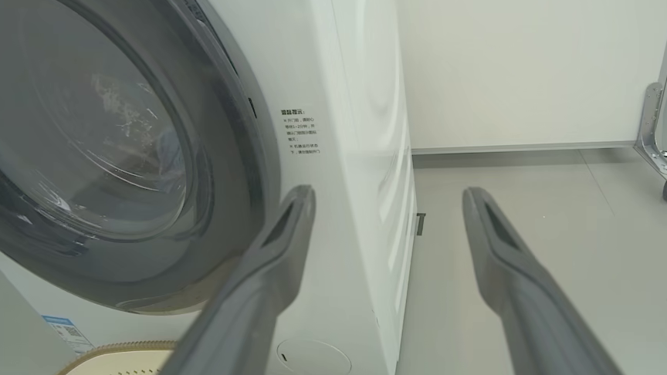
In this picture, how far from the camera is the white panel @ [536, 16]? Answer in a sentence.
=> The white panel @ [536, 16] appears at a camera distance of 28.8 in.
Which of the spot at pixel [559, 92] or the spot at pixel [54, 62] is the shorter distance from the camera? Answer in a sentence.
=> Of the spot at pixel [559, 92] and the spot at pixel [54, 62], the one in front from the camera's view is the spot at pixel [54, 62].
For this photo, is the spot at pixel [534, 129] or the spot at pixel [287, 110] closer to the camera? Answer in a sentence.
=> Of the two, the spot at pixel [534, 129] and the spot at pixel [287, 110], the one nearest the camera is the spot at pixel [287, 110].
